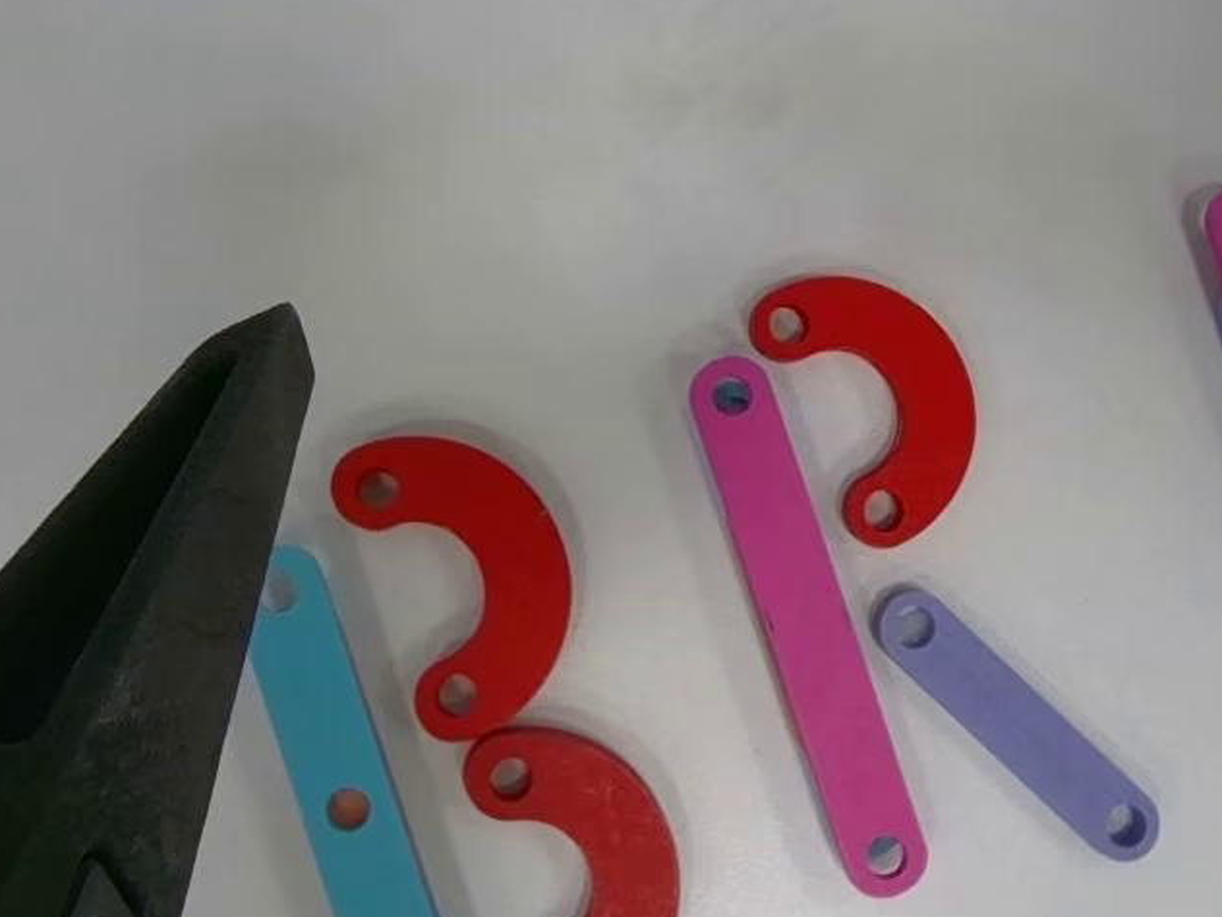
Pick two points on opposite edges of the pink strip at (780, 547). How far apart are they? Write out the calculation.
True size ≈ 13.1 cm
Edge pixels: (719, 361), (896, 893)
Apparent size = √((896 - 719)² + (893 - 361)²) = 561 px
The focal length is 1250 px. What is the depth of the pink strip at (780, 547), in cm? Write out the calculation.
Depth = focal length · true size / apparent size = 1250 · 13.1 / 561 = 29.2 cm
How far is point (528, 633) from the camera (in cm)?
28.7
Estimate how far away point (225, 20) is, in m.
0.304
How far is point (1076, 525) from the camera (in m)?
0.314
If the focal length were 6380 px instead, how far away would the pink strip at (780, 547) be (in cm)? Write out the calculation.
Depth = focal length · true size / apparent size = 6380 · 13.1 / 561 = 149.0 cm
